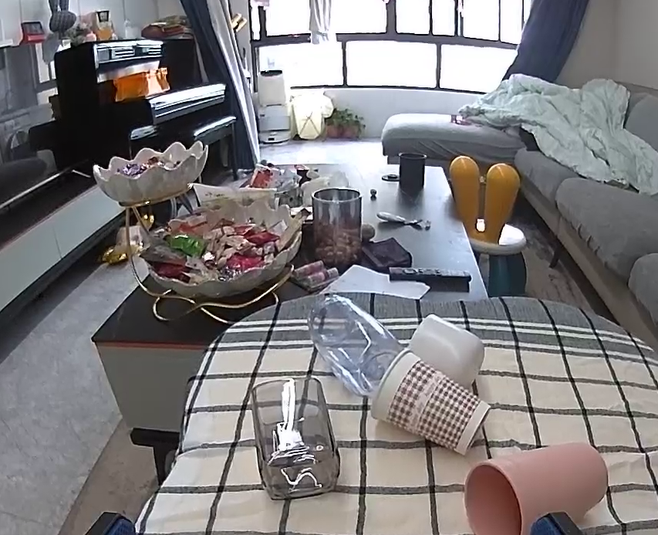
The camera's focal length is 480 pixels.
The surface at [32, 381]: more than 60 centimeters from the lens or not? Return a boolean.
true

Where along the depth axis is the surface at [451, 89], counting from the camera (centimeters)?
455.2 centimeters

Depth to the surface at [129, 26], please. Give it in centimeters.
274.9 centimeters

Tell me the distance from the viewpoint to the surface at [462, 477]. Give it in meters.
0.366 meters

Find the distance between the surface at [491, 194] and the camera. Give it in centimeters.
139.5 centimeters

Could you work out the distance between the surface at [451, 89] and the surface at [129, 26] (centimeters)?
311.7 centimeters

